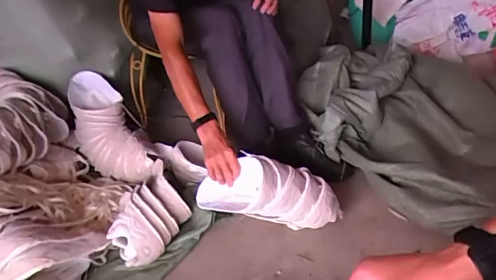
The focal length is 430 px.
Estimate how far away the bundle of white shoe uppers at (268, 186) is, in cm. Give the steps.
Opposite edges: (200, 183), (342, 215)
Physical size: about 38.8 cm
Apparent size = sqrt((342 - 200)^2 + (215 - 183)^2) = 146 px
Distance = focal length * physical size / apparent size = 430 * 38.8 / 146 = 114.3 cm
